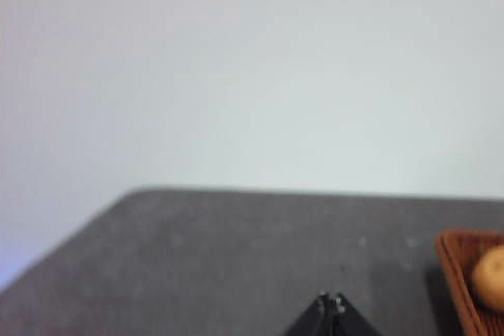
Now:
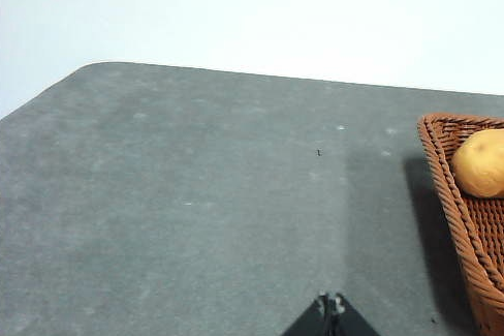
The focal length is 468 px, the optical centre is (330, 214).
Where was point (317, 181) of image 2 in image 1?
hidden
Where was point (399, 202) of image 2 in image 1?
[421, 318]
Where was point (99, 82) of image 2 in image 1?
[142, 207]
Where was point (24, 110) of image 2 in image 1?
[74, 238]
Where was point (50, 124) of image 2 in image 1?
[96, 252]
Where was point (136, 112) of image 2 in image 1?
[174, 235]
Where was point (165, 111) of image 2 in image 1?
[200, 233]
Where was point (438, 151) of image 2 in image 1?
[455, 268]
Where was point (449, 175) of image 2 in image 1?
[467, 295]
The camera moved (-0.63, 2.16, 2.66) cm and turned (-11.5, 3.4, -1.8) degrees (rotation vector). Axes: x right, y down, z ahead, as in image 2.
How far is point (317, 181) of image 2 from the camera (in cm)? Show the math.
Match in image 1: hidden, so can't triangulate
Depth by eye ≈ 45.0 cm
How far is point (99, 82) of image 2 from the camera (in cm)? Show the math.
Match in image 1: (142, 207)
Lens distortion: small
With the camera's turn undone = (142, 207) rotated by (11.5, -3.4, 1.8) degrees = (105, 103)
Parallax in y = 103 − 82 = 21 px
Pixels from centre = 103 − 214 = -111 px
Depth = (focal length × move down − pixels from centre × move ahead) ÷ parallax = (468 × 2.16 − (-111) × 2.66) ÷ 21 = (1010.88 − (-295.26)) ÷ 21 = 1306.14 ÷ 21 = 62.2 cm
